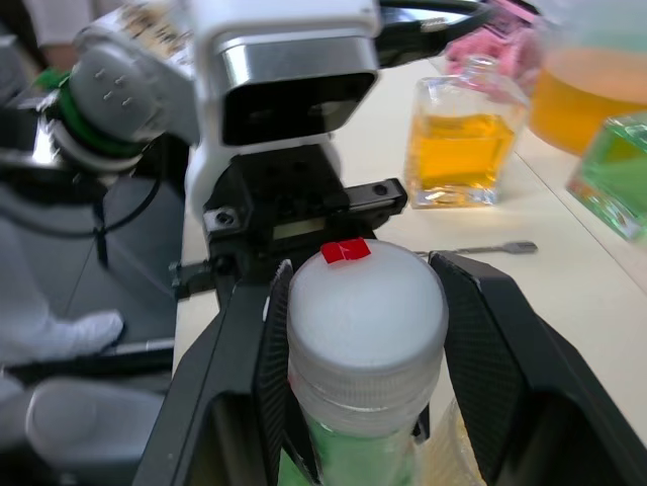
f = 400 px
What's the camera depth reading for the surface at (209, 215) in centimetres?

roughly 13.5 centimeters

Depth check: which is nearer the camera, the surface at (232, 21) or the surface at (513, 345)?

the surface at (513, 345)

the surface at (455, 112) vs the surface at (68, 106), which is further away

the surface at (455, 112)

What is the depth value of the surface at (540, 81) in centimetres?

roughly 50.8 centimeters

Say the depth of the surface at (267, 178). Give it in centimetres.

roughly 13.2 centimeters

